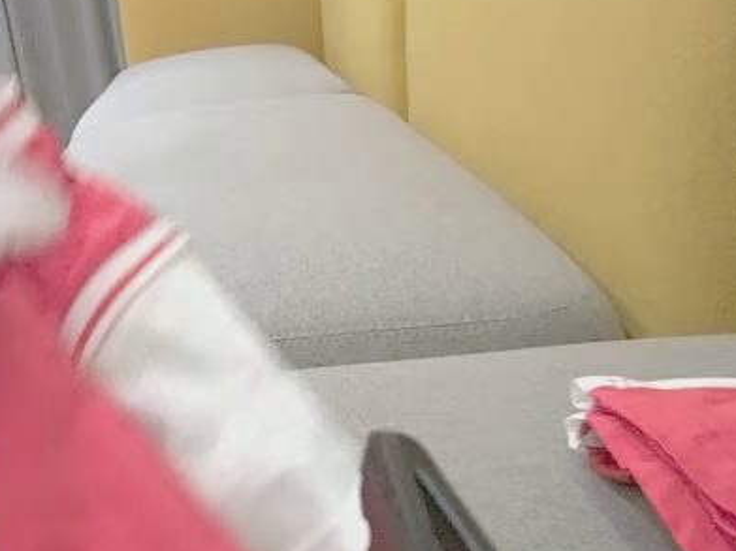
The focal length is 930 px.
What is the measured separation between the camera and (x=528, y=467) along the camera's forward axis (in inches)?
14.86

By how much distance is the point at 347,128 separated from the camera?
4.045ft

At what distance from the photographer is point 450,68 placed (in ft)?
4.38

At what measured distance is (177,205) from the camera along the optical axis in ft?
2.90

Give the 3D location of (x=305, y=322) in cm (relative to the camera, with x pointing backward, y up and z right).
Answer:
(-65.7, -3.3, -4.4)

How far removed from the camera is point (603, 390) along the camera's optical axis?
36.3 cm

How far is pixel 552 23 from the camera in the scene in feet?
3.00

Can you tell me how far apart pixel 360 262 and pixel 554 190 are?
0.871 ft

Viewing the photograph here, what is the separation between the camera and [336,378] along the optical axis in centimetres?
48.2

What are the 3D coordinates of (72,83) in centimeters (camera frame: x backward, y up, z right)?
(-362.6, 76.9, -116.3)

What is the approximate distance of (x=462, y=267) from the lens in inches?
28.27

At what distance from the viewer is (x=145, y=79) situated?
2.18m

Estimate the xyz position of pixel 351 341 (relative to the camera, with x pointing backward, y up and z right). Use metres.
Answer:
(-0.651, -0.046, -0.013)
